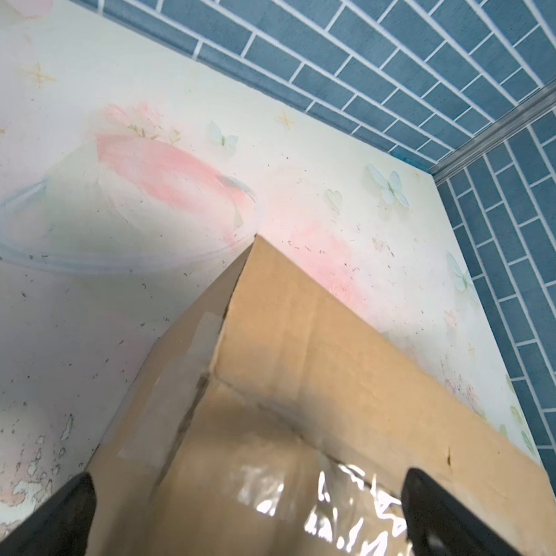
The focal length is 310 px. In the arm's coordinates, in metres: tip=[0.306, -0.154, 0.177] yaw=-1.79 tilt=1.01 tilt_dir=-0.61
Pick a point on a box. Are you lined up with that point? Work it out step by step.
Box: pixel (225, 489)
Where the gripper would land if it went straight down: (230, 484)
Offset right in the image ≈ -0.002 m
Offset up in the image ≈ -0.001 m
Image right, in the arm's axes = (cos(yaw), sin(yaw)) = (cos(-1.79), sin(-1.79)) = (-0.217, -0.976)
Image up, in the arm's axes = (-sin(yaw), cos(yaw)) = (0.976, -0.217)
Move = offset right × image right + offset up × image up = -0.002 × (-0.217, -0.976) + (-0.001) × (0.976, -0.217) = (-0.001, 0.002) m
New position = tip + move = (0.306, -0.154) + (-0.001, 0.002) = (0.305, -0.152) m
Length of the move = √((-0.001)² + 0.002²) = 0.002 m
Lined up (within 0.02 m)? 0.002 < 0.02, so yes
